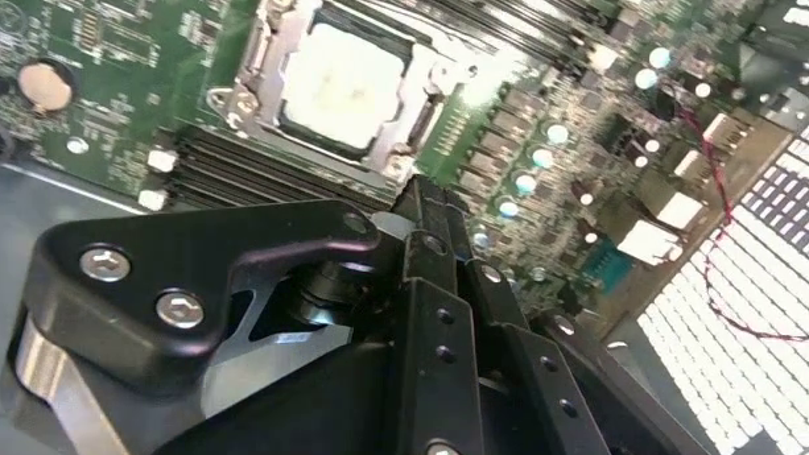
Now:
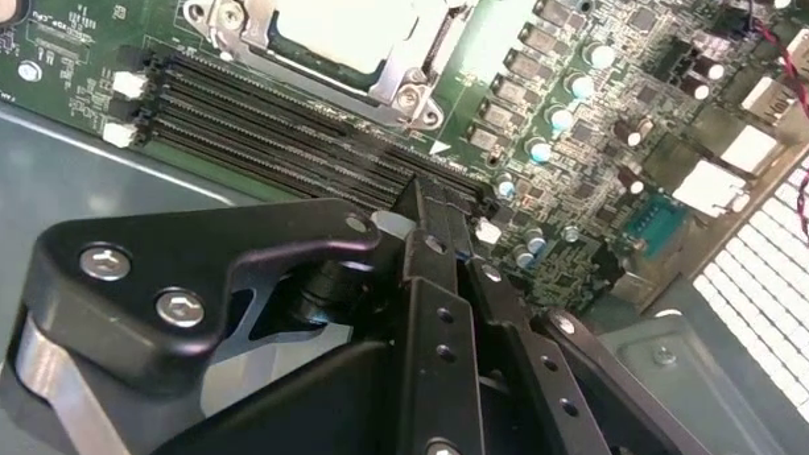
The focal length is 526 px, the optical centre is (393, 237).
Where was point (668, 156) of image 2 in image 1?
[617, 211]
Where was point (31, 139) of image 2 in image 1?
[78, 202]
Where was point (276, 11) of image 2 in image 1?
[284, 100]
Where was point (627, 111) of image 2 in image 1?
[581, 173]
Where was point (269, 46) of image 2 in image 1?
[278, 127]
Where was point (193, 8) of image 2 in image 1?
[214, 95]
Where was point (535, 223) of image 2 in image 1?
[506, 265]
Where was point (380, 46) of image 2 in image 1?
[371, 126]
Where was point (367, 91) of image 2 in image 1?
[360, 161]
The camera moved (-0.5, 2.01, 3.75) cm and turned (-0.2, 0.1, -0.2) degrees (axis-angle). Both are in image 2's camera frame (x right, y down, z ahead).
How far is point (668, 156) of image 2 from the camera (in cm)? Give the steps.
Same point in image 1: (617, 211)
Lens distortion: small
Without the rotation = (617, 211) rotated by (0.2, -0.1, 0.2) degrees = (616, 210)
Shift in y = 210 − 156 = 54 px
Pixels from centre = 210 − 237 = -27 px
Depth = (focal length × move down − pixels from centre × move ahead) / shift = (526 × 2.01 − (-27) × 3.75) / 54 = (1057.26 − (-101.25)) / 54 = 1158.51 / 54 = 21.5 cm
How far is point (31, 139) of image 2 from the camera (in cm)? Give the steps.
Same point in image 1: (78, 202)
Lens distortion: small
Without the rotation = (78, 202) rotated by (0.2, -0.1, 0.2) degrees = (77, 199)
Shift in y = 199 − 139 = 60 px
Pixels from centre = 199 − 237 = -38 px
Depth = (focal length × move down − pixels from centre × move ahead) / shift = (526 × 2.01 − (-38) × 3.75) / 60 = (1057.26 − (-142.5)) / 60 = 1199.76 / 60 = 20.0 cm
